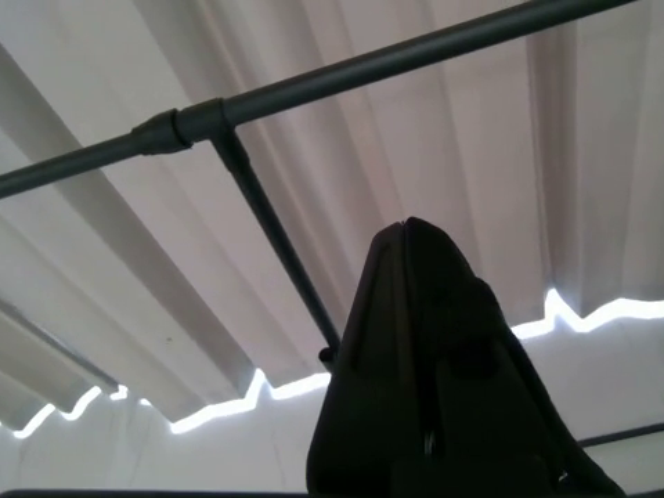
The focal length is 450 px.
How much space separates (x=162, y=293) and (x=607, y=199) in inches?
43.11

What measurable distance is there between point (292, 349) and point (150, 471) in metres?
0.614

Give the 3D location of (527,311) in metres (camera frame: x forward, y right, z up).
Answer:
(1.282, 0.574, -0.184)

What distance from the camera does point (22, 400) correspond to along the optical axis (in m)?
1.657

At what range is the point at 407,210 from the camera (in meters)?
1.013

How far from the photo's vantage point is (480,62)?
2.554 ft

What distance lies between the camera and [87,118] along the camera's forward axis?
0.850 metres

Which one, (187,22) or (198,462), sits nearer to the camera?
(187,22)

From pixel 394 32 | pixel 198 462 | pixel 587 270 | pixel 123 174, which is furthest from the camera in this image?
pixel 198 462

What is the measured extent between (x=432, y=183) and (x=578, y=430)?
0.747 meters

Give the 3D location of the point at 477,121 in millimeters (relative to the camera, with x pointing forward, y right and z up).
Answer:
(852, 282, 247)

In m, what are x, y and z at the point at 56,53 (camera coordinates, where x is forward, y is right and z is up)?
(0.777, -0.452, 0.323)

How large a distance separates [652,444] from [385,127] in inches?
39.11

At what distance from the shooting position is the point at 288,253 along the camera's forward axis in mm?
472

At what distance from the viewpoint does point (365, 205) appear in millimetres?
1010

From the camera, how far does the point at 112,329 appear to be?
1.208m

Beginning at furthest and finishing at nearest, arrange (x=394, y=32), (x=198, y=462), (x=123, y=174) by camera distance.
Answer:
(x=198, y=462)
(x=123, y=174)
(x=394, y=32)

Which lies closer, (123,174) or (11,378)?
(123,174)

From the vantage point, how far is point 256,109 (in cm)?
37.1

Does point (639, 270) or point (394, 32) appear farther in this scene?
point (639, 270)

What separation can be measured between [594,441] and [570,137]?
29.53 inches

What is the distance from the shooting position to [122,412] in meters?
1.632

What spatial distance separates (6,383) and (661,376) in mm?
2010
